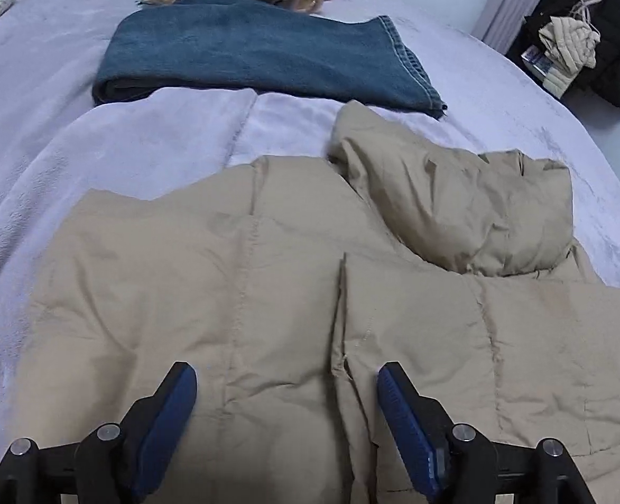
I'd like to know which is nearer the camera: the point at [105, 231] or the point at [208, 126].
the point at [105, 231]
I'd like to know which is nearer the camera: the point at [495, 388] or the point at [352, 46].
the point at [495, 388]
I'd like to know which is nearer the camera: the point at [403, 351] or the point at [339, 269].
the point at [403, 351]
From the camera, how far is the point at [62, 148] (centimetres)?
~19.5 cm
